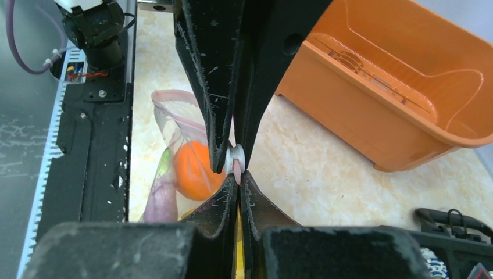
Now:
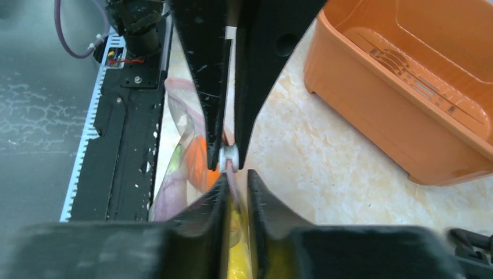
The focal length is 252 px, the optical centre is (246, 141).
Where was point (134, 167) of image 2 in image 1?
[105, 182]
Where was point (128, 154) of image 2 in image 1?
[97, 171]
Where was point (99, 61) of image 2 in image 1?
[57, 77]
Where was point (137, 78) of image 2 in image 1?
[101, 91]
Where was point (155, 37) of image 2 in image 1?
[118, 49]
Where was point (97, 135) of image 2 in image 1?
[61, 154]
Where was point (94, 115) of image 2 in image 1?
[56, 133]
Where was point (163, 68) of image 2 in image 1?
[129, 81]
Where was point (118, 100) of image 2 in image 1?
[82, 115]
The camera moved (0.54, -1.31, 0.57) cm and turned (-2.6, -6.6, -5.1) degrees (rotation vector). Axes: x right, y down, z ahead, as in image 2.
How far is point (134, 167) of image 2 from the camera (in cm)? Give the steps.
Same point in image 1: (105, 182)
Lens distortion: small
Corrected for the turn = (105, 182) rotated by (2.6, 6.6, 5.1) degrees = (139, 158)
Disparity in y = 158 - 167 = -9 px, too small to triangulate
Estimated depth ≈ 42.0 cm
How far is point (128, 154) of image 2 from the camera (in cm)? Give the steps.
Same point in image 1: (97, 171)
Lens distortion: small
Corrected for the turn = (97, 171) rotated by (2.6, 6.6, 5.1) degrees = (133, 147)
Disparity in y = 147 - 154 = -7 px, too small to triangulate
Estimated depth ≈ 42.7 cm
